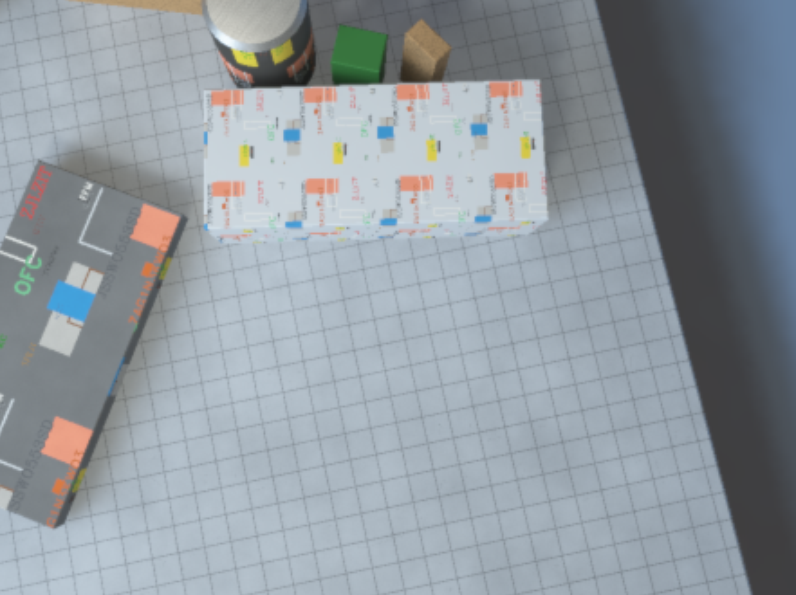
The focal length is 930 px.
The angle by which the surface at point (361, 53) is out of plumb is 90 degrees.
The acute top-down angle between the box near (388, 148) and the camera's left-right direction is 2 degrees.
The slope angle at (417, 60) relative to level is 90 degrees.
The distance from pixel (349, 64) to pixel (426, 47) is 2 inches.
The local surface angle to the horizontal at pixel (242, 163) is 0 degrees.
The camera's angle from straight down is 4 degrees.
